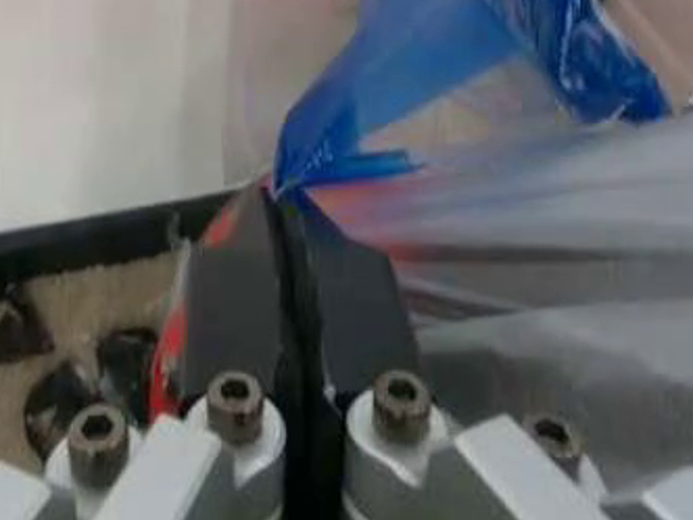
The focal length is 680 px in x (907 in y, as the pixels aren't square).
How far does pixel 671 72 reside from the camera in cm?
36.7

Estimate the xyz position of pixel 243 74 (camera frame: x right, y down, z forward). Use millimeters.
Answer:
(-55, -74, 353)

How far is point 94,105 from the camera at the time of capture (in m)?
0.416

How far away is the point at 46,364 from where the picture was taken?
493mm

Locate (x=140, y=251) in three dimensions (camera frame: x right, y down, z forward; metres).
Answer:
(-0.171, -0.005, 0.545)

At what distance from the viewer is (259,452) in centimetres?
8.9

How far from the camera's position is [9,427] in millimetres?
469

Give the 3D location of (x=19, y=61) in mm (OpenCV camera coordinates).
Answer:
(-188, -86, 364)

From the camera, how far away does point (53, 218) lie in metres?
0.479

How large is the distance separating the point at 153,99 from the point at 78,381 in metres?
0.182

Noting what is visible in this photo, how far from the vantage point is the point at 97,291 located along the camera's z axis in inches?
20.81

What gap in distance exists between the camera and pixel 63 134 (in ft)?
1.384

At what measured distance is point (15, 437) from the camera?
46.8 cm
